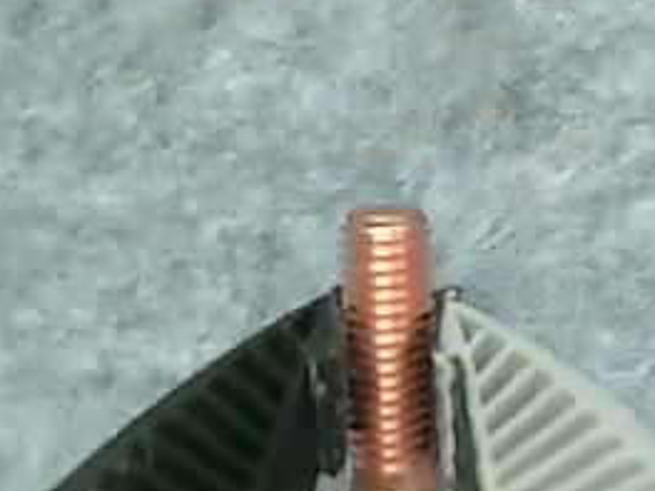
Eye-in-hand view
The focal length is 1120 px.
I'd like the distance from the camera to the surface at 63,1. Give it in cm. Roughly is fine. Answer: 13
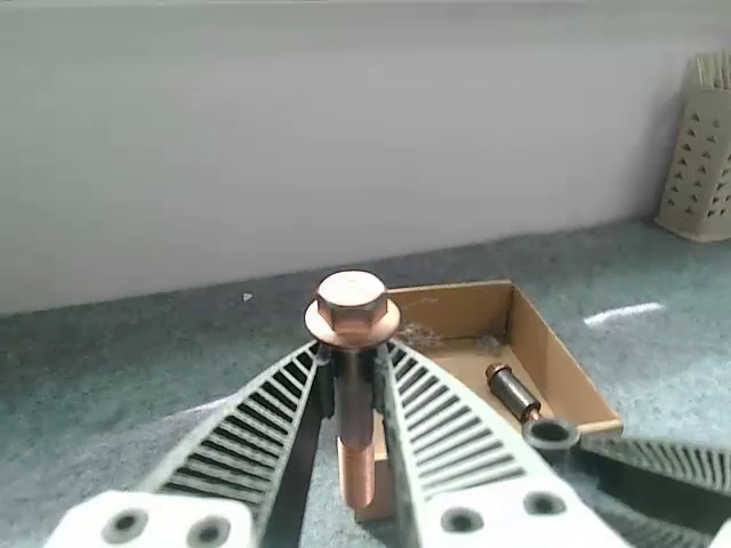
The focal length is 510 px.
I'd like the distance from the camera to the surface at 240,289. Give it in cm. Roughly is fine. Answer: 50
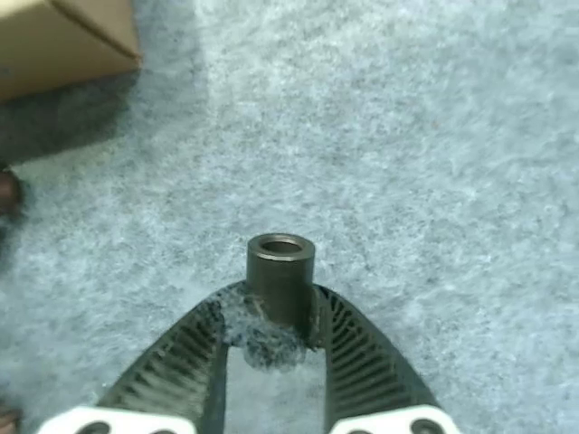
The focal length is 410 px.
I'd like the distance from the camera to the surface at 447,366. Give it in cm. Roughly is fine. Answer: 15
